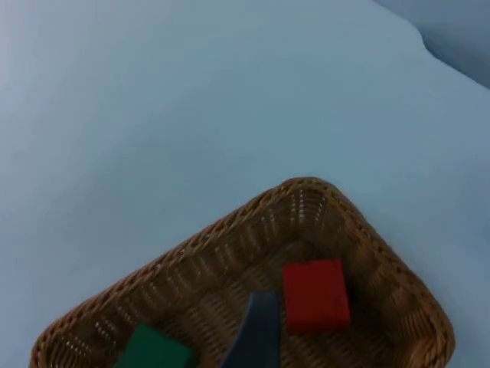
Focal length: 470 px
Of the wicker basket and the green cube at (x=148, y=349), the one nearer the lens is the green cube.
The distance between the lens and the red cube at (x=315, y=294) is 37.8cm.
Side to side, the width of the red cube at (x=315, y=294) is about 4.9cm.
